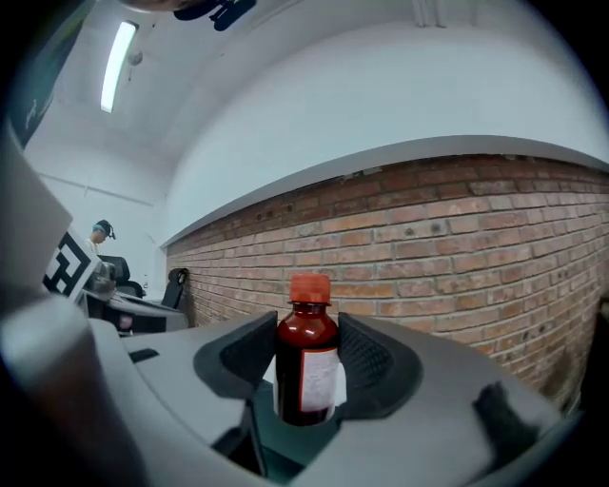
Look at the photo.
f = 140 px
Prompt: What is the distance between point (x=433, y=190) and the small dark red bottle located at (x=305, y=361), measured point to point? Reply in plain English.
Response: A straight line from point (x=433, y=190) to the small dark red bottle located at (x=305, y=361) would be 56.0 centimetres long.

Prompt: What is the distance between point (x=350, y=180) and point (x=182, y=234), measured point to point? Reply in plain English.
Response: A straight line from point (x=350, y=180) to point (x=182, y=234) would be 152.3 centimetres long.

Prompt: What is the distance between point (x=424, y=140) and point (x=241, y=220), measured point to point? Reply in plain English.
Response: A straight line from point (x=424, y=140) to point (x=241, y=220) would be 89.1 centimetres long.

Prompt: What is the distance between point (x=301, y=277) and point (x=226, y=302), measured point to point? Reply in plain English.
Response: A straight line from point (x=301, y=277) to point (x=226, y=302) would be 89.5 centimetres long.

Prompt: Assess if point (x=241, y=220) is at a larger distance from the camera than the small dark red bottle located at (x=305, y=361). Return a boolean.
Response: True

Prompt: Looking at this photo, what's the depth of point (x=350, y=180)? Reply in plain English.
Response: Looking through the camera, point (x=350, y=180) is about 50.7 centimetres away.

